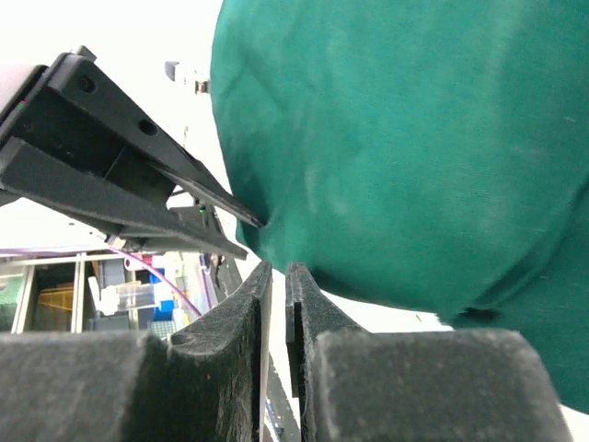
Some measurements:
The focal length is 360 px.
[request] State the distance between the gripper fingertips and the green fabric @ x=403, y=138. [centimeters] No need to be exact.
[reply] Estimated at 7 centimetres.
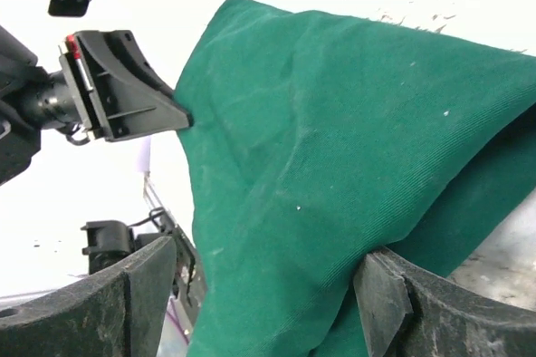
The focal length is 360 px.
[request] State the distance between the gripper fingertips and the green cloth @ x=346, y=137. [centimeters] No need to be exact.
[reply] Estimated at 6 centimetres.
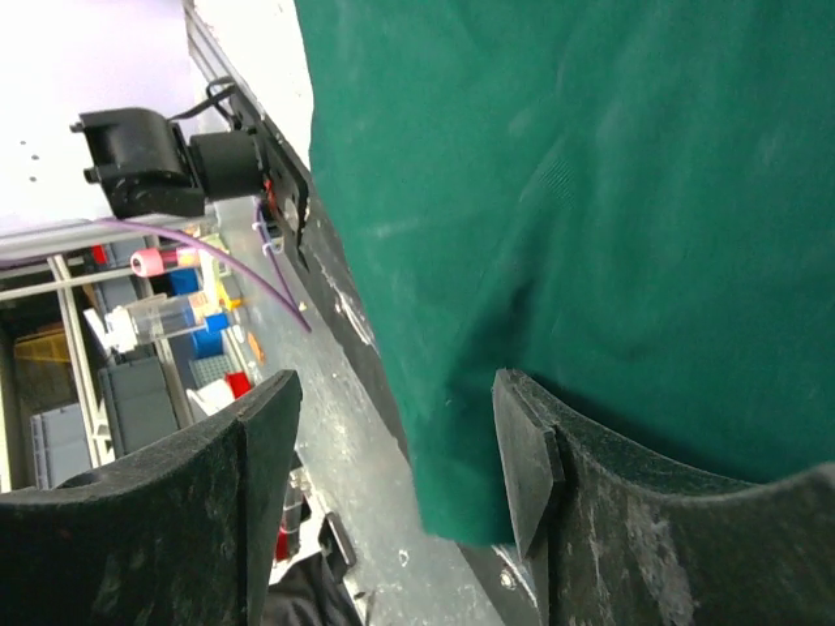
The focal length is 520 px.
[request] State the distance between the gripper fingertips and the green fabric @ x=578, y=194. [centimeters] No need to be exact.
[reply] Estimated at 7 centimetres.
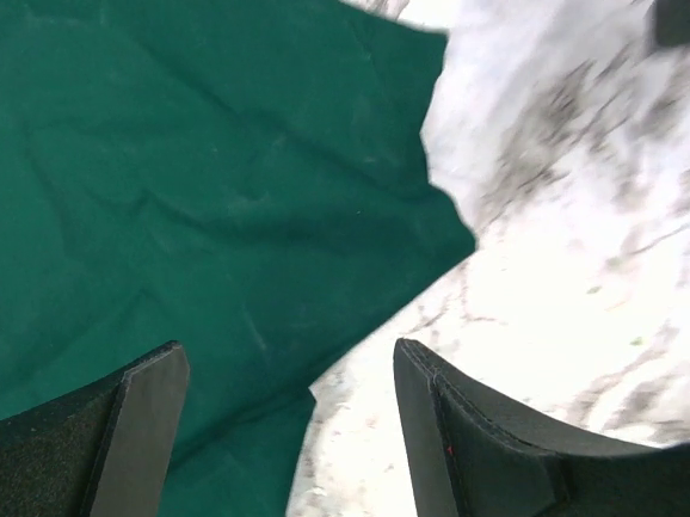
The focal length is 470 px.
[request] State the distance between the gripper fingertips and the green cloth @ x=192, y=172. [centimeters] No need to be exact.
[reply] Estimated at 10 centimetres.
